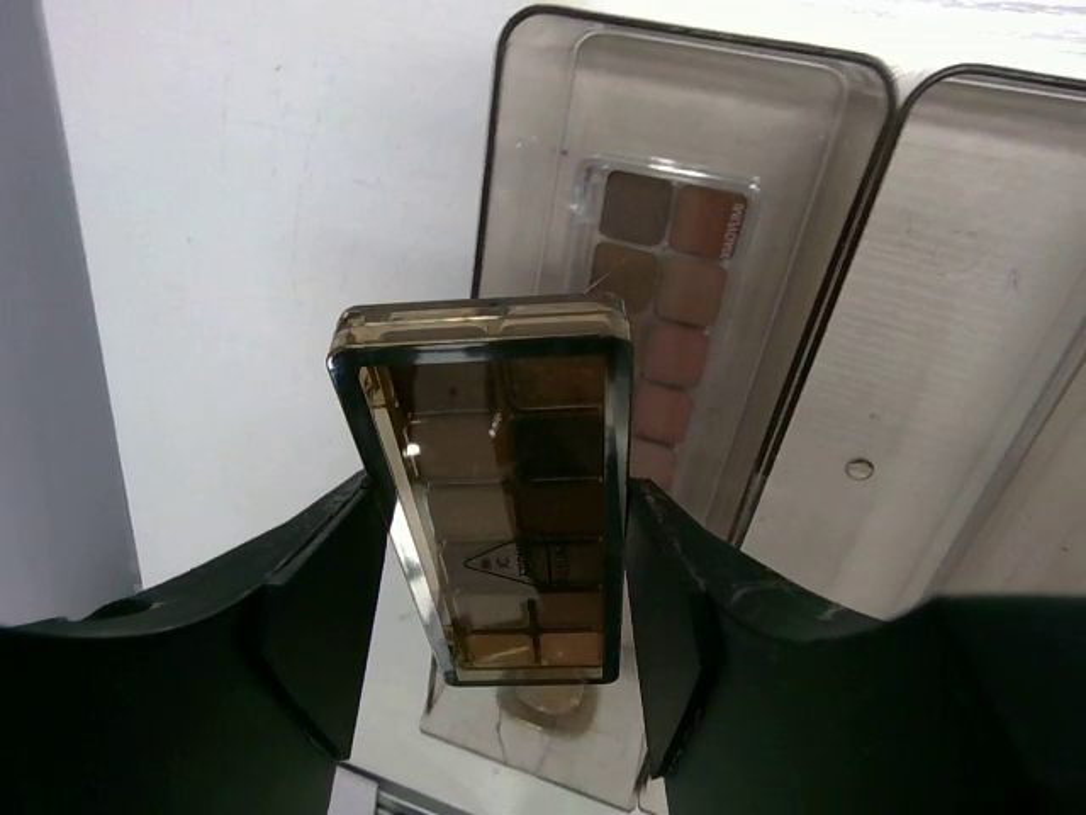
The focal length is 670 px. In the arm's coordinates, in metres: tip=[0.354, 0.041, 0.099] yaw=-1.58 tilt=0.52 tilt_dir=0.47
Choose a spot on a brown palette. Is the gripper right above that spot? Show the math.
Brown palette: pixel (666, 238)
Spot straight below the gripper: (506, 489)
Gap right in the picture ≈ 0.025 m
Gap up in the picture ≈ 0.042 m
Picture right, in the arm's axes = (cos(yaw), sin(yaw)) = (cos(-1.58), sin(-1.58)) = (-0.009, -1.000)
Picture up, in the arm's axes = (-sin(yaw), cos(yaw)) = (1.000, -0.009)
Move = gap right × picture right + gap up × picture up = 0.025 × (-0.009, -1.000) + 0.042 × (1.000, -0.009) = (0.042, -0.025) m
Goal = tip + move = (0.354, 0.041) + (0.042, -0.025) = (0.396, 0.016) m
Distance to move = √(0.042² + (-0.025)²) = 0.049 m
Lined up (within 0.02 m)? 0.049 ≥ 0.02, so no
